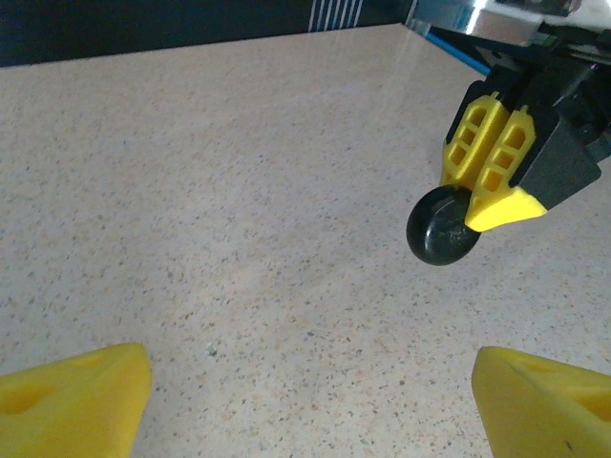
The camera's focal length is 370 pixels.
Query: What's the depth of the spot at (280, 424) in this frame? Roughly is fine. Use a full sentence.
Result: Relative to the camera, the spot at (280, 424) sits at a depth of 24cm.
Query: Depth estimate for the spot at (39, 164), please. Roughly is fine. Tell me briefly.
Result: The spot at (39, 164) is at a depth of 34cm.
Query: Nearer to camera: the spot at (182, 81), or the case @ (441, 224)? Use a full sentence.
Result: Out of the spot at (182, 81) and the case @ (441, 224), closest to the camera is the case @ (441, 224).
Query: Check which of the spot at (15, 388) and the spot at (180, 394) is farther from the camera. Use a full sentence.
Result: Of the two, the spot at (15, 388) and the spot at (180, 394), the farther is the spot at (180, 394).
